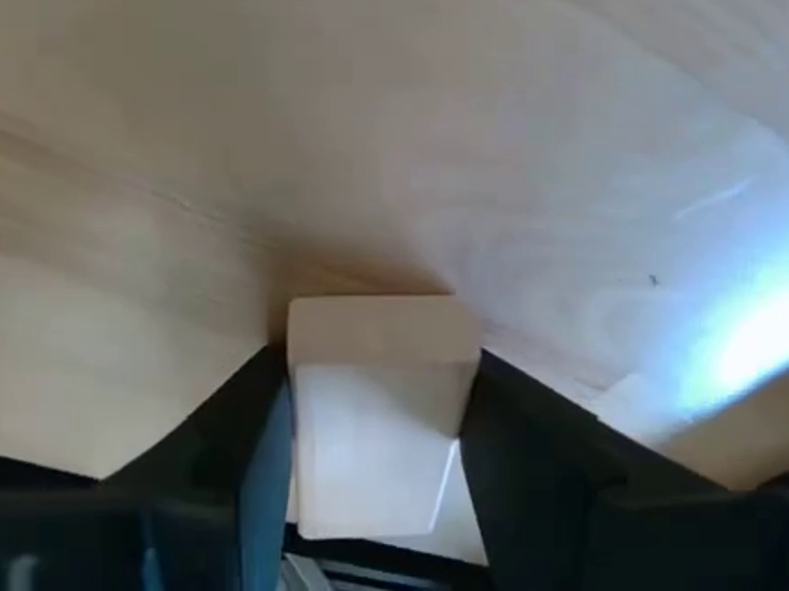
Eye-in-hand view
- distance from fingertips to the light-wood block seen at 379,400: 2 cm
